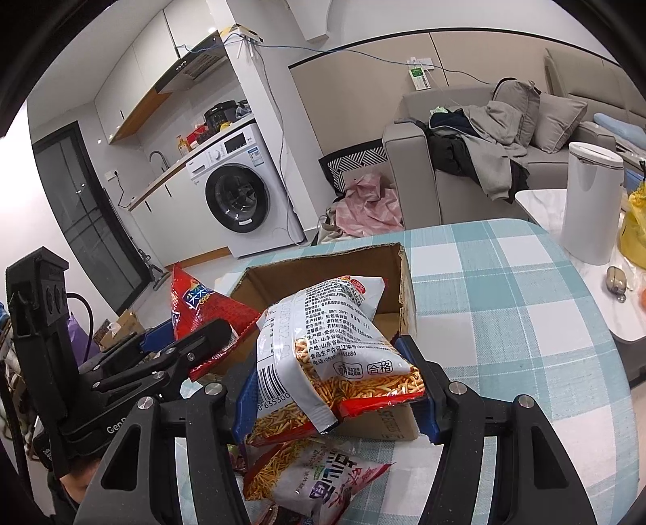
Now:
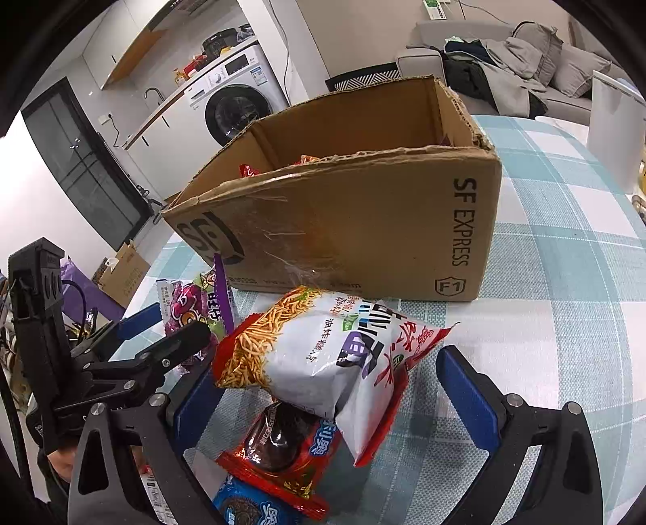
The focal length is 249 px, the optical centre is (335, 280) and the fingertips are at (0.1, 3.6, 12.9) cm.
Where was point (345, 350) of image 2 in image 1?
[313, 491]
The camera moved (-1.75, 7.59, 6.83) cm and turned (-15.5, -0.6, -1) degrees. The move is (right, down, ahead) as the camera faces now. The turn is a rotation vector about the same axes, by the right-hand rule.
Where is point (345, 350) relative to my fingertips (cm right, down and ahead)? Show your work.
In image 1: (313, 491)
Lens distortion: too large to triangulate
Depth by eye ≈ 7.9 cm
Right of the camera = (x - centre x) * depth / focal length = (345 - 335) * 7.9 / 249 = 0.3 cm
Down from the camera = (y - centre y) * depth / focal length = (350 - 280) * 7.9 / 249 = 2.2 cm
Offset = (right, down, depth) - fingertips = (0.3, 2.2, 7.9) - (0.1, 3.6, 12.9) = (0.2, -1.4, -5.0) cm
Between the fingers? no
